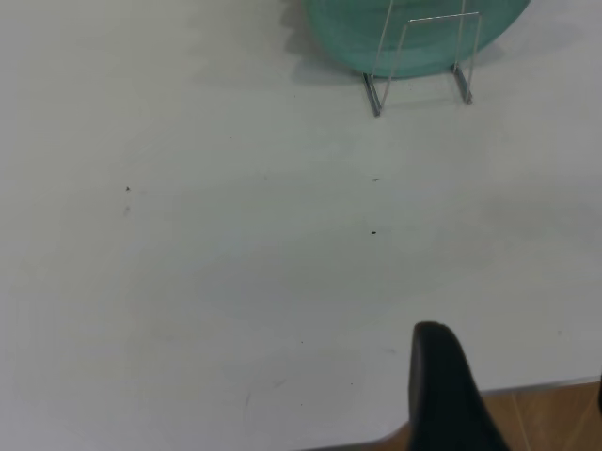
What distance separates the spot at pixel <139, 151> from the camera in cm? 51.5 centimetres
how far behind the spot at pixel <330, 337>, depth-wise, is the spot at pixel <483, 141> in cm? 7.5 centimetres
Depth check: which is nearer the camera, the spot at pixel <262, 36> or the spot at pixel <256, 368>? the spot at pixel <256, 368>
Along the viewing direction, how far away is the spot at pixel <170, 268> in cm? 46.4 centimetres
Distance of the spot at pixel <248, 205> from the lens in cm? 48.8 centimetres
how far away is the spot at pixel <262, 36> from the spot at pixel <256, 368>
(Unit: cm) 32.9 centimetres
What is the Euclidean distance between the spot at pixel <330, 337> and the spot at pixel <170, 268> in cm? 14.0 centimetres
